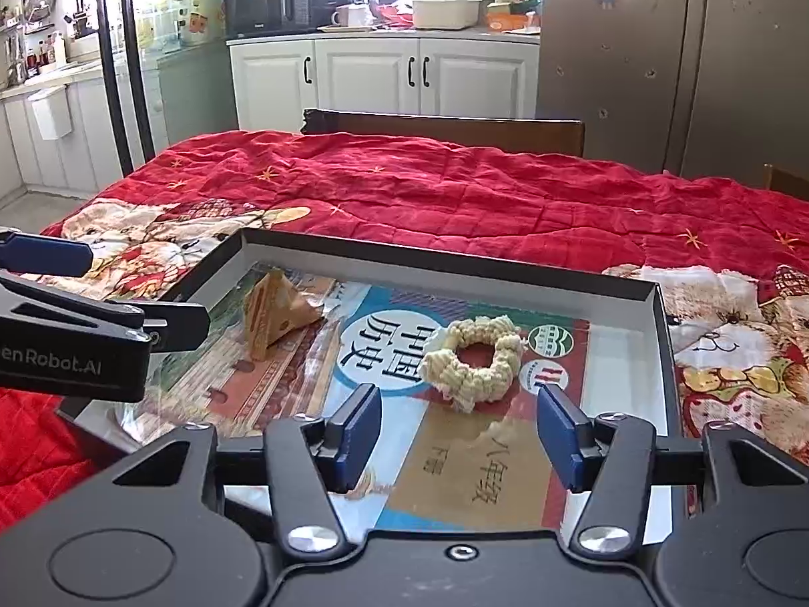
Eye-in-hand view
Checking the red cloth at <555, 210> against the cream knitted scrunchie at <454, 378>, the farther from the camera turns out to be the red cloth.
